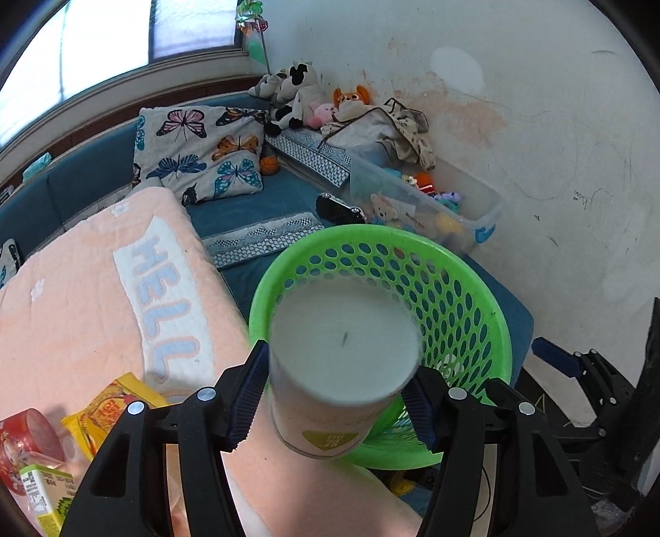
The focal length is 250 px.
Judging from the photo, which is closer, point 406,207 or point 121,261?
point 121,261

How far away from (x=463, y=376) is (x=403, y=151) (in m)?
0.748

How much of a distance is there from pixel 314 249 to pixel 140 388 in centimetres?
22.2

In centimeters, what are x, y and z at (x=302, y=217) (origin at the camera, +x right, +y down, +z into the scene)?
(-8.8, -21.2, 82.6)

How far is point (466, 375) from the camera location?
0.844ft

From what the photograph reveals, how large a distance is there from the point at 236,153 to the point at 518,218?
42.00 inches

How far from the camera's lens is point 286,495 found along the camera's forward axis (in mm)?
130

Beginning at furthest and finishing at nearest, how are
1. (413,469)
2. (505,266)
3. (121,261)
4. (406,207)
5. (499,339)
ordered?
(505,266), (406,207), (413,469), (121,261), (499,339)

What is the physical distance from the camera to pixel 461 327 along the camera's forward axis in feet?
0.968

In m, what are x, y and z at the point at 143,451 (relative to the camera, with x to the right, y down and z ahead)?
(-0.051, 0.046, 0.043)

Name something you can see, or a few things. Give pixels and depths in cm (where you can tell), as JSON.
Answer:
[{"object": "white paper cup", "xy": [344, 363]}, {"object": "green perforated basket", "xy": [466, 297], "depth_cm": 28.7}, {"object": "peach quilt", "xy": [82, 289]}, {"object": "yellow snack wrapper", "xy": [111, 409]}, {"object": "red packet", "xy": [24, 446]}, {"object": "small green-and-white carton", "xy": [45, 491]}]

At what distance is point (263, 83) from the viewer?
916 millimetres

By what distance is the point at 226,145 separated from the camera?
885mm

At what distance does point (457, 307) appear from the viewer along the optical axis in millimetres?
301

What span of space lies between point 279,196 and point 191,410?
3.100ft

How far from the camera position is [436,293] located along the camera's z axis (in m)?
0.327

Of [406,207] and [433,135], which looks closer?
[406,207]

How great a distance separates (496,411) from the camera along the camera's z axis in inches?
2.54
